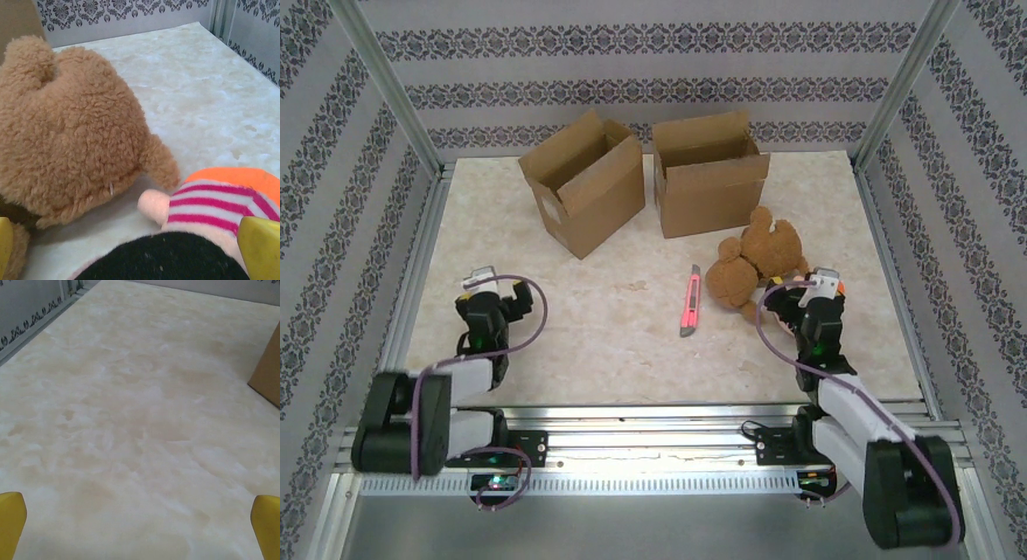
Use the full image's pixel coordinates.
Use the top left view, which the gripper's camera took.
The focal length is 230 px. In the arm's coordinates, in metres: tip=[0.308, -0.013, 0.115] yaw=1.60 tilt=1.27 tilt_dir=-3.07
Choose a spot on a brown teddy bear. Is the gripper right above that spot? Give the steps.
Brown teddy bear: at (54, 134)
Going straight down, the gripper lands at: (131, 251)
Gap right in the picture ≈ -0.049 m
Gap up in the picture ≈ 0.071 m
Picture right, in the arm's axes = (cos(yaw), sin(yaw)) = (cos(1.60), sin(1.60)) = (-0.029, 1.000)
Picture up, in the arm's axes = (-sin(yaw), cos(yaw)) = (-1.000, -0.029)
Move = gap right * picture right + gap up * picture up = -0.049 * (-0.029, 1.000) + 0.071 * (-1.000, -0.029) = (-0.070, -0.051) m
New position = tip + move = (0.308, -0.013) + (-0.070, -0.051) = (0.238, -0.064) m
Distance to move = sqrt((-0.070)^2 + (-0.051)^2) = 0.087 m
Lined up (within 0.02 m)? 0.087 >= 0.02, so no
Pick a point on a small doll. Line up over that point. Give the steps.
Small doll: at (211, 204)
Going straight down, the gripper lands at: (131, 251)
Gap right in the picture ≈ 0.047 m
Gap up in the picture ≈ 0.030 m
Picture right, in the arm's axes = (cos(yaw), sin(yaw)) = (cos(1.60), sin(1.60)) = (-0.029, 1.000)
Picture up, in the arm's axes = (-sin(yaw), cos(yaw)) = (-1.000, -0.029)
Move = gap right * picture right + gap up * picture up = 0.047 * (-0.029, 1.000) + 0.030 * (-1.000, -0.029) = (-0.031, 0.046) m
New position = tip + move = (0.308, -0.013) + (-0.031, 0.046) = (0.277, 0.033) m
Distance to move = sqrt((-0.031)^2 + 0.046^2) = 0.055 m
Lined up before moving (within 0.02 m)? 0.055 >= 0.02, so no
